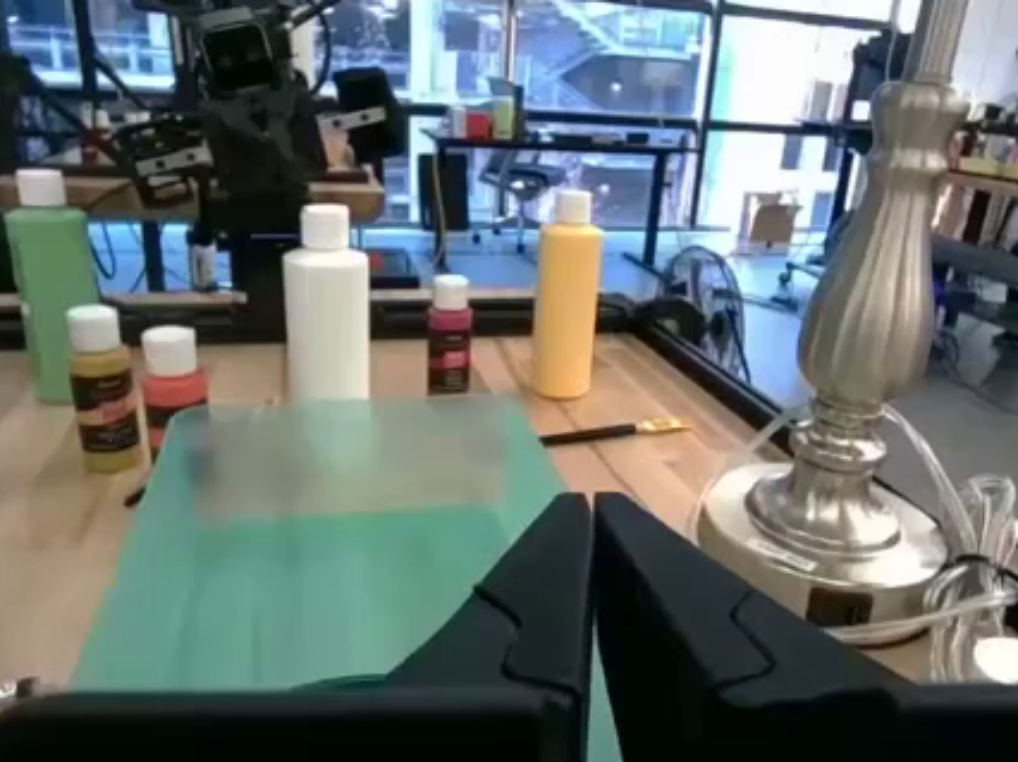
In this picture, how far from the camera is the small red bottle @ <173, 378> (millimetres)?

420 millimetres from the camera.

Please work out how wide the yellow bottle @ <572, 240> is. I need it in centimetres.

It measures about 4.8 centimetres.

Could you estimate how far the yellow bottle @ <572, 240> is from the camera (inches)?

The depth is 23.5 inches.

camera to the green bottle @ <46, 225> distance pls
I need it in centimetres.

Its depth is about 51.5 centimetres.

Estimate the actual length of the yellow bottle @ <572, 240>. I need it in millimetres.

I'd put the yellow bottle @ <572, 240> at 164 millimetres.

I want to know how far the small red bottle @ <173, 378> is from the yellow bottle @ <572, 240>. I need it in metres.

approx 0.309 metres

